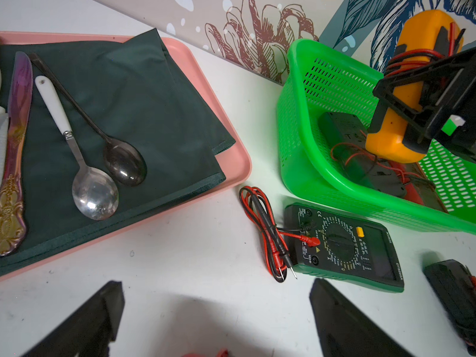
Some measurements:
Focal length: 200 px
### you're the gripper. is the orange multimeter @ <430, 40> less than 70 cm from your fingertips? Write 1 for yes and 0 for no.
1

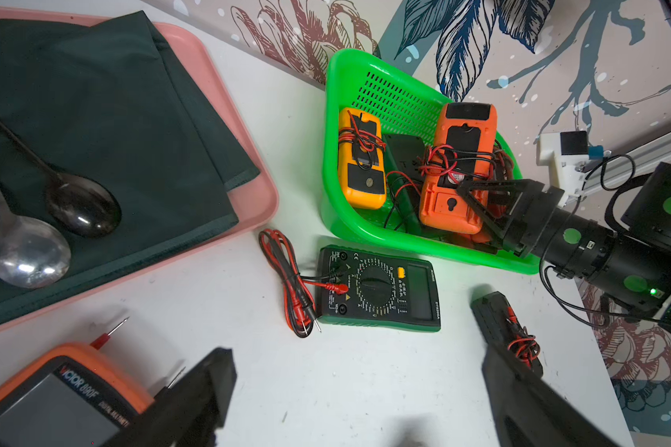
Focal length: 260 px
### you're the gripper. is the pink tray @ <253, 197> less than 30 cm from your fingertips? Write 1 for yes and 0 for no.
1

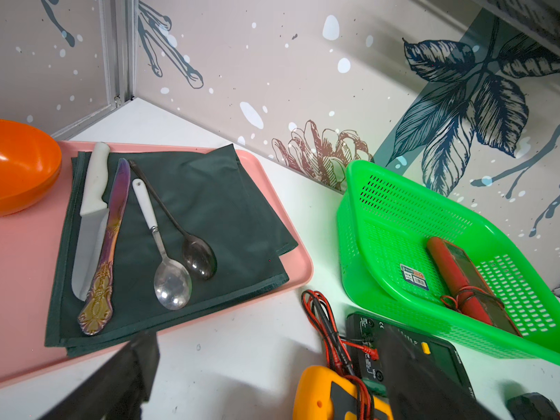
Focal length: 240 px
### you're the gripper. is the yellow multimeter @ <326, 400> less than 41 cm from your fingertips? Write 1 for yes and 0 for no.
1

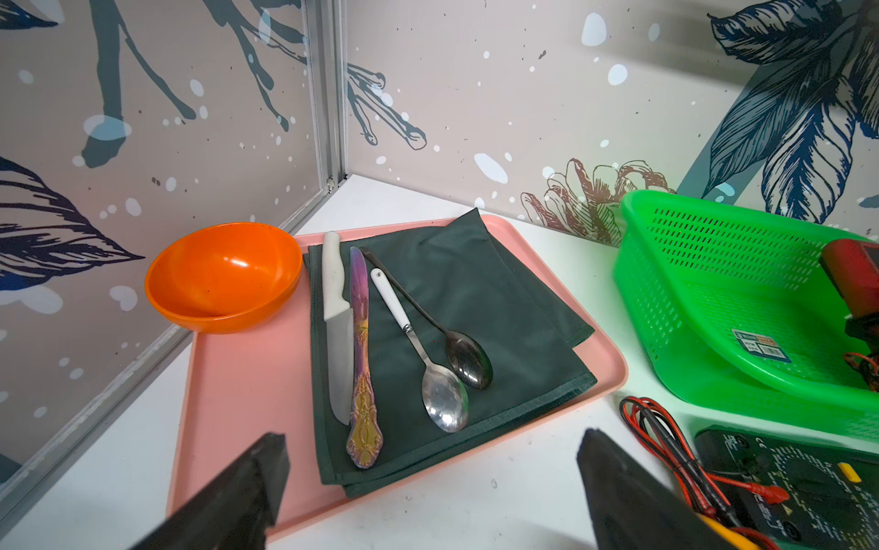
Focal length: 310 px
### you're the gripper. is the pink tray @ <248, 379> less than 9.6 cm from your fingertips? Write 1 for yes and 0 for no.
0

